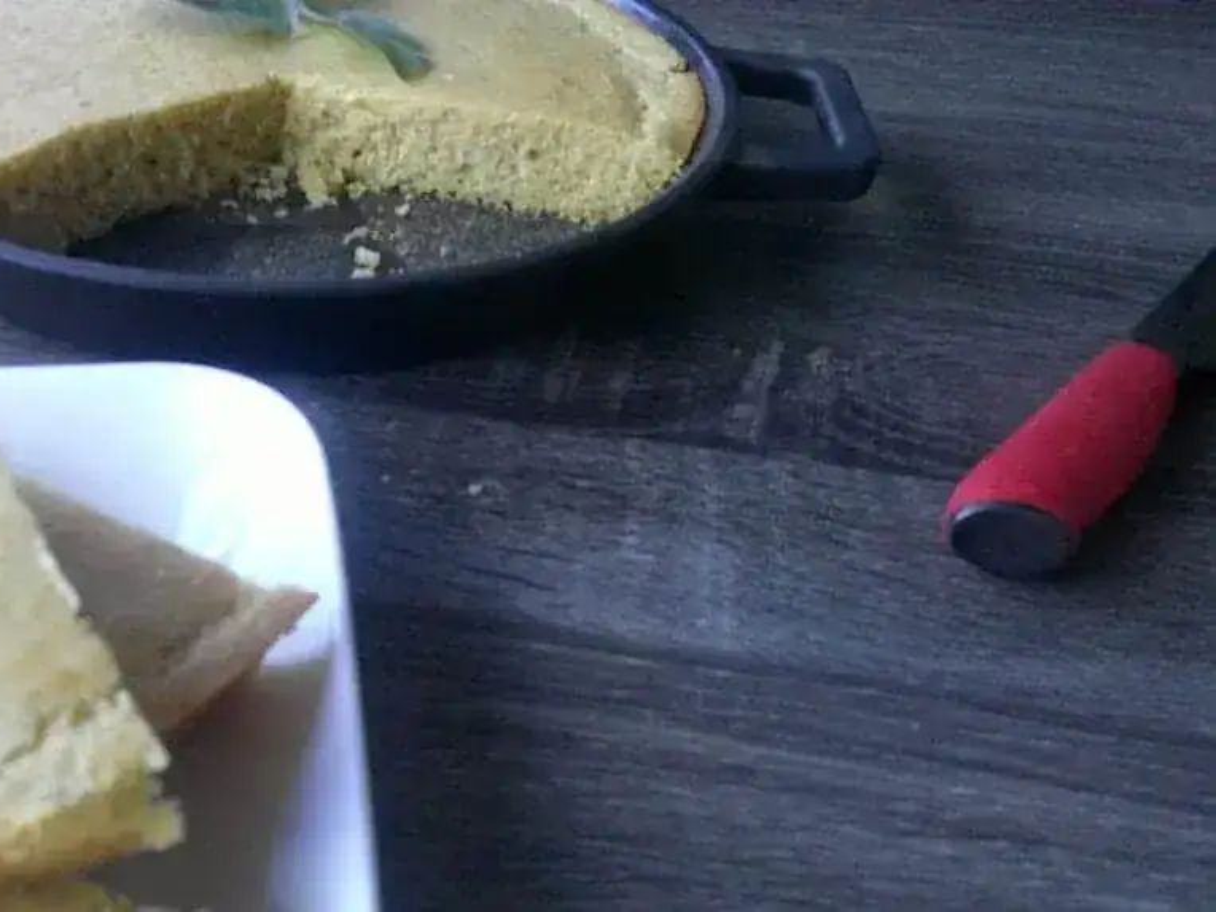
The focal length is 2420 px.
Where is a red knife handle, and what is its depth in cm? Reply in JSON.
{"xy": [1064, 465], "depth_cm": 61.8}
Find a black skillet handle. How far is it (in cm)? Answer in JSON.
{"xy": [809, 159], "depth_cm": 72.9}
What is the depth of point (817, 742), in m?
0.578
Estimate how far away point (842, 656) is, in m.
0.603
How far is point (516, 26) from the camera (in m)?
0.858
